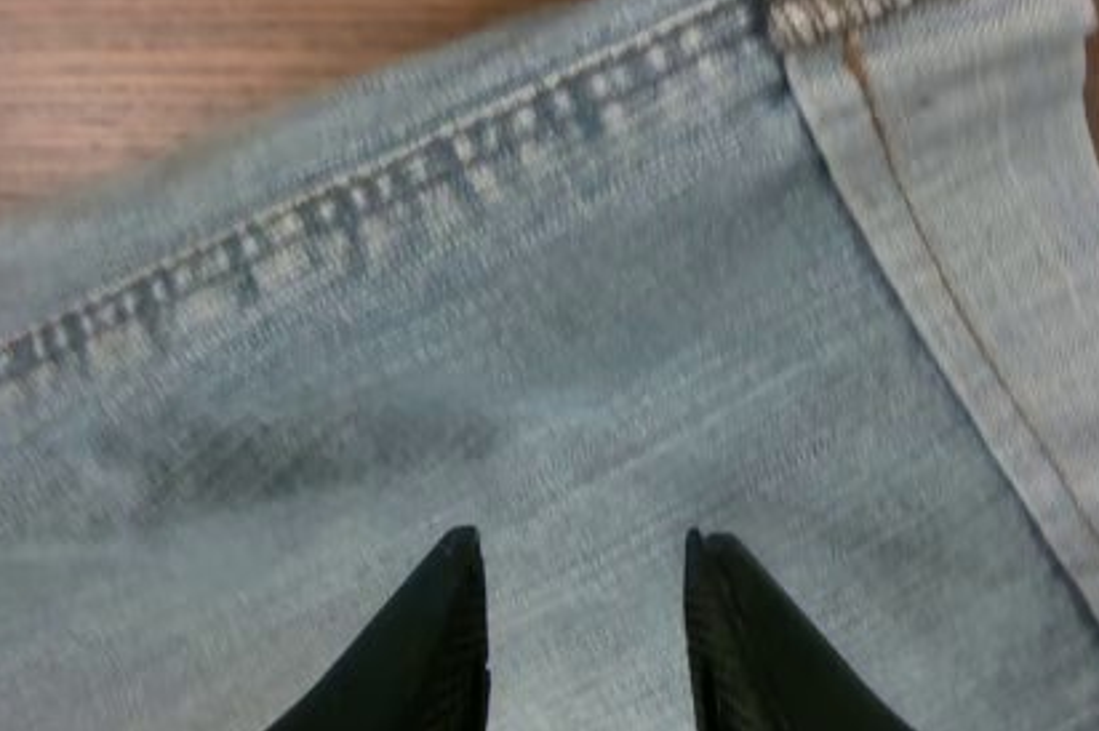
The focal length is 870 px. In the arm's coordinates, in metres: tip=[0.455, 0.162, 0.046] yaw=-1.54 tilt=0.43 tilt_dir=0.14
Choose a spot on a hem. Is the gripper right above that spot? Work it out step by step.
Hem: at (1014, 284)
Going straight down, the gripper lands at: (622, 455)
Gap right in the picture ≈ 0.065 m
Gap up in the picture ≈ 0.030 m
Picture right, in the arm's axes = (cos(yaw), sin(yaw)) = (cos(-1.54), sin(-1.54)) = (0.031, -1.000)
Picture up, in the arm's axes = (-sin(yaw), cos(yaw)) = (1.000, 0.031)
Move = gap right × picture right + gap up × picture up = 0.065 × (0.031, -1.000) + 0.030 × (1.000, 0.031) = (0.032, -0.064) m
Target = tip + move = (0.455, 0.162) + (0.032, -0.064) = (0.487, 0.098) m
Length of the move = √(0.032² + (-0.064)²) = 0.072 m
Lined up (within 0.02 m)? 0.072 ≥ 0.02, so no
